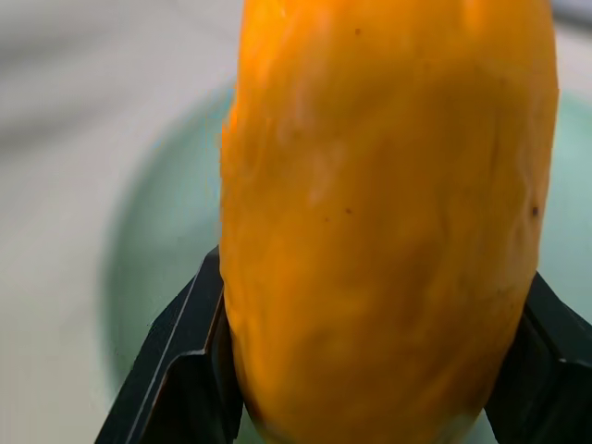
Q: Measure the straight-line distance from the point at (x=492, y=409) to the point at (x=265, y=363). Report lengths in m.
A: 0.044
Q: Determine the distance from the point at (x=499, y=359) to the point at (x=291, y=347). Report lengths in m.
A: 0.036
Q: What's the range from the camera to the point at (x=499, y=359) in m?
A: 0.062
Q: Please tell me the depth of the point at (x=492, y=409) as seen from the camera. Report lengths in m.
A: 0.067
Q: How far is the point at (x=206, y=261) away from the point at (x=282, y=380) in m?
A: 0.029
